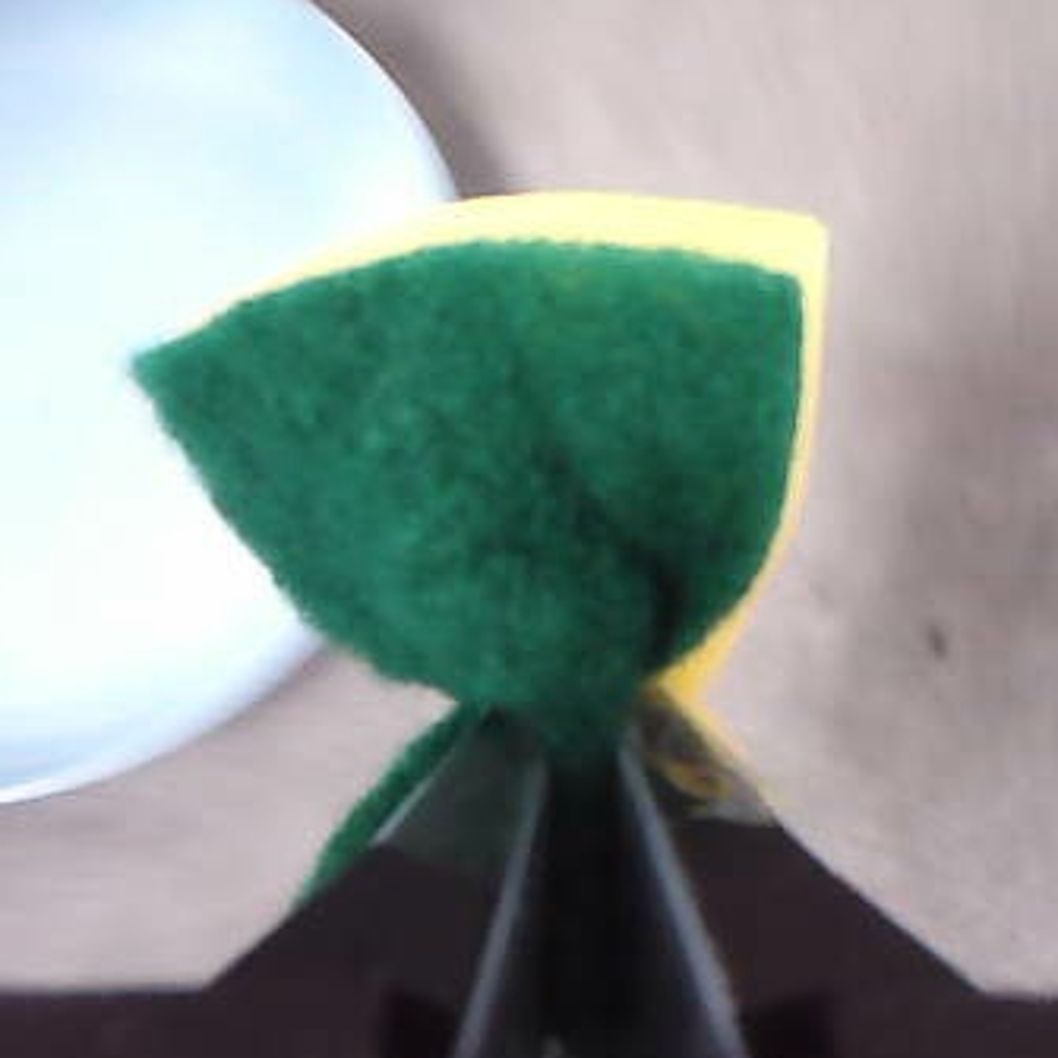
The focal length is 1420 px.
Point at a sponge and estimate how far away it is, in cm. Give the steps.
Pixel: (503, 434)
Endpoints: (279, 582), (814, 370)
Apparent size = √((814 - 279)² + (582 - 370)²) = 575 px
Actual size ≈ 5.5 cm
Distance from the camera = focal length × actual size / apparent size = 1420 × 5.5 / 575 = 13.6 cm
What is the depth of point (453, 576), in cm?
12.5
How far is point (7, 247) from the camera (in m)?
0.336
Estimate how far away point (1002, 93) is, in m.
0.320
